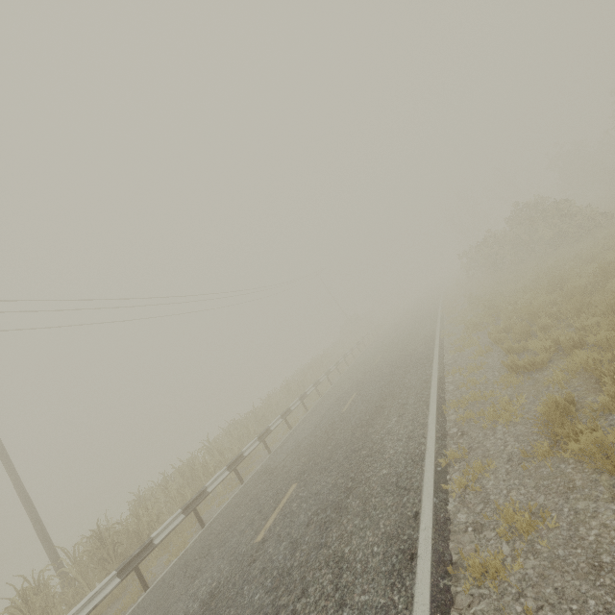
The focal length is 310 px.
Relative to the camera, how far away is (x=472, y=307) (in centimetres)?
1602

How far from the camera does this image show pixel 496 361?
8.21m

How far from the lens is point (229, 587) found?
517cm

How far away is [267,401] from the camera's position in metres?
19.1

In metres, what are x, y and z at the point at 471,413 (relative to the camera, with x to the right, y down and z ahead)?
(3.31, 2.14, 6.21)

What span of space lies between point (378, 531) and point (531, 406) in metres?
3.46

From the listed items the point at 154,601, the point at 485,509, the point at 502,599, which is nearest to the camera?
the point at 502,599

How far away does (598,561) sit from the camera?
108 inches

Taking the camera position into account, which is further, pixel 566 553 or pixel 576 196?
pixel 576 196

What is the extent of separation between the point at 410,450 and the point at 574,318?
17.8 ft

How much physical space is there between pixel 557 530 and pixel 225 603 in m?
4.82

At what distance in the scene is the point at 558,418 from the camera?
4.28 meters

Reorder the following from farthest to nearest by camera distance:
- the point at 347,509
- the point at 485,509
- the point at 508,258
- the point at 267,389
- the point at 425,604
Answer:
the point at 267,389 → the point at 508,258 → the point at 347,509 → the point at 485,509 → the point at 425,604

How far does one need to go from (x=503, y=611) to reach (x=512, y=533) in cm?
86

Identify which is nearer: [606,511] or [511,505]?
[606,511]

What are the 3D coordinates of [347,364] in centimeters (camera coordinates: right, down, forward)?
(311, 447, 2402)

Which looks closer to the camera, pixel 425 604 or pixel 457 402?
pixel 425 604

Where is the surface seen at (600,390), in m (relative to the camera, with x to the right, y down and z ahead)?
(4.59, 1.30, 4.82)

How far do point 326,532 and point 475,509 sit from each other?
7.87ft
